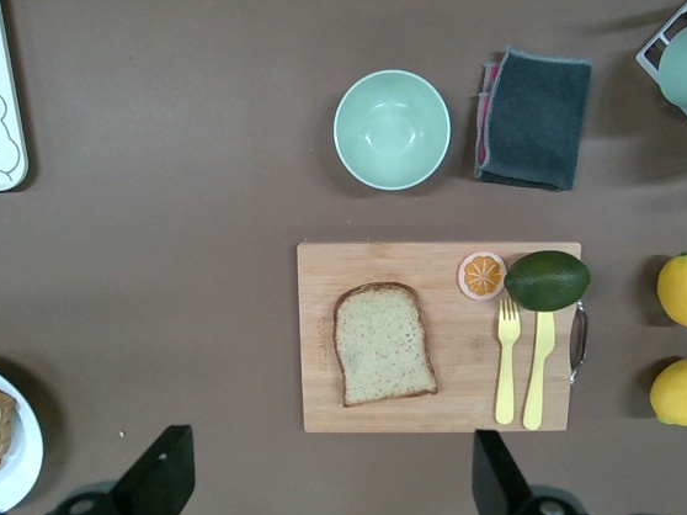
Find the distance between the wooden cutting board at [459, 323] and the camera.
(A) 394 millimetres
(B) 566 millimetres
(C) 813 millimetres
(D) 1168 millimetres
B

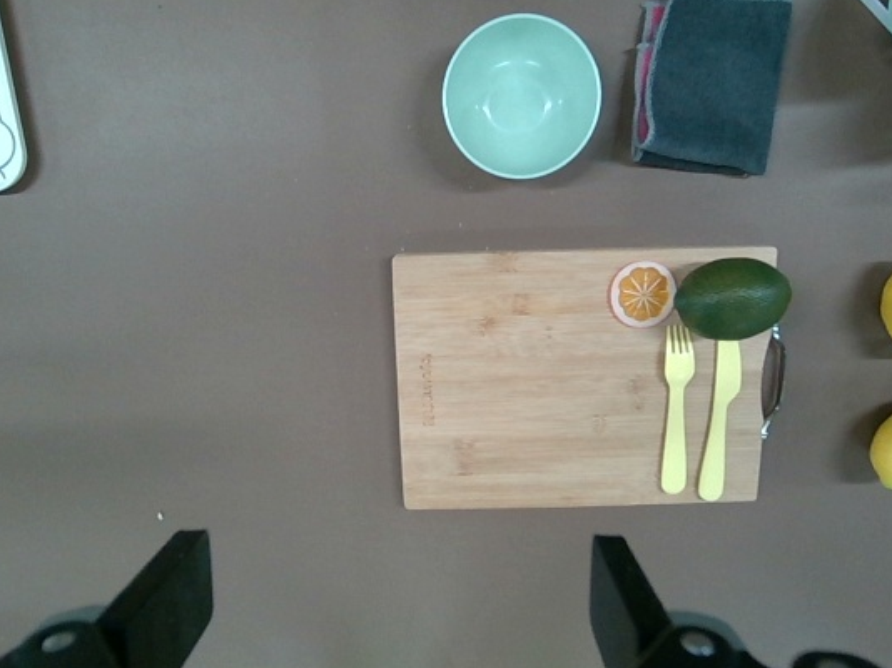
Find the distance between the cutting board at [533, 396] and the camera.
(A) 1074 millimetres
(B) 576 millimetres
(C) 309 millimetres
B

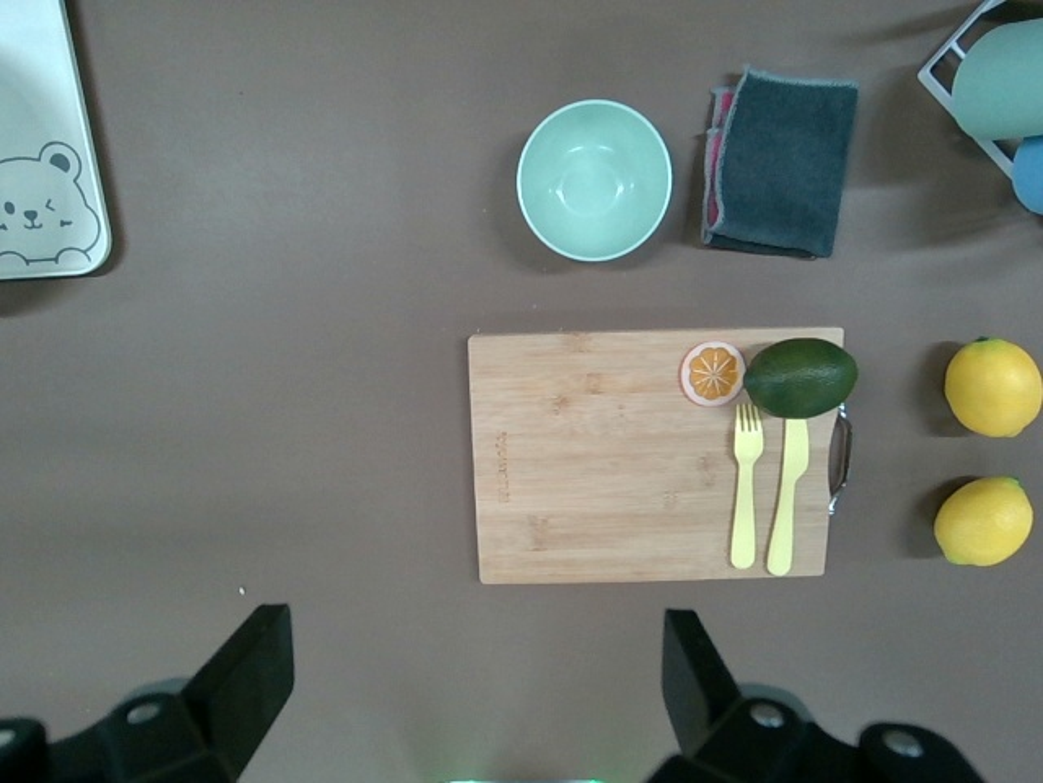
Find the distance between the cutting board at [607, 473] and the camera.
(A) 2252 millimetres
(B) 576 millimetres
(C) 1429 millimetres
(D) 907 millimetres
B

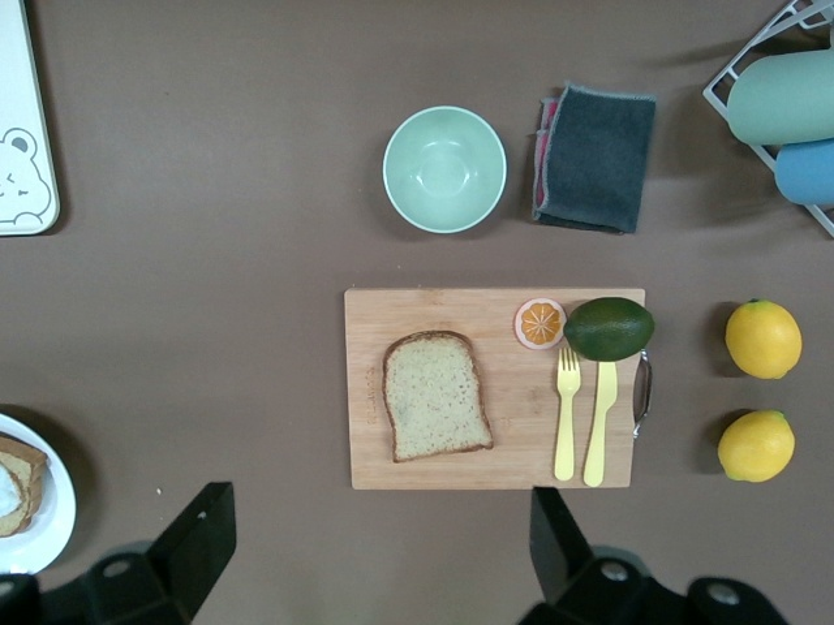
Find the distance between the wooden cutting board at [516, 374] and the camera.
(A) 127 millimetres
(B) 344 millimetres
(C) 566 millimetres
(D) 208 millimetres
C

